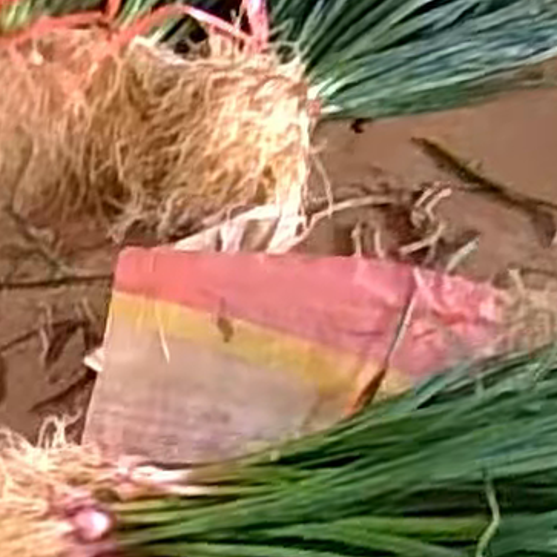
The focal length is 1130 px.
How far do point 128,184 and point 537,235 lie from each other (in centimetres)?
38.0

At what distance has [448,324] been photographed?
34.55 inches

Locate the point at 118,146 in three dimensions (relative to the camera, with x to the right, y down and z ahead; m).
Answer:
(-0.136, -0.112, 0.956)

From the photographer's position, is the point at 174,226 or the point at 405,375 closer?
the point at 405,375

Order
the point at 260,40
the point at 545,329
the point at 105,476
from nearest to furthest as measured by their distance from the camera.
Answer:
the point at 105,476 → the point at 545,329 → the point at 260,40

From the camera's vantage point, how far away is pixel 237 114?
95.6 cm

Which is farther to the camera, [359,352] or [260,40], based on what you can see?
[260,40]

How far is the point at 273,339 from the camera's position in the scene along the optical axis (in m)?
0.85

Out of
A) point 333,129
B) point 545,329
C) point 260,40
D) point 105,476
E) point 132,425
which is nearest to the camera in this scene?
point 105,476

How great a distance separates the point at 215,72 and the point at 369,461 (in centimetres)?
41.7

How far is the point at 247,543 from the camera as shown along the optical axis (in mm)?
635

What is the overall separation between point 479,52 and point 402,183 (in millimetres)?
207

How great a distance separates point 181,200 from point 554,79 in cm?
48.2

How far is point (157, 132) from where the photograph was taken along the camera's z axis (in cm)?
94.9

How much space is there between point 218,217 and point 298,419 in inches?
8.03

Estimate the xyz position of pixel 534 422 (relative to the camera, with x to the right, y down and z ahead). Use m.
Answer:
(0.152, 0.085, 0.687)

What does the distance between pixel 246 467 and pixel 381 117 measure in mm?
564

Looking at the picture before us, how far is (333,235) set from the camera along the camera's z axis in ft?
3.34

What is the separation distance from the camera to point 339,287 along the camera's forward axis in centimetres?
87.2

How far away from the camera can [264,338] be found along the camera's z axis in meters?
0.85

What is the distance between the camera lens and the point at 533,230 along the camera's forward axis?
3.471 feet

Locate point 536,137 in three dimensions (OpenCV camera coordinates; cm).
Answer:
(26.1, -14.3, 114.4)

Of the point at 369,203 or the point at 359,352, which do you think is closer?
the point at 359,352
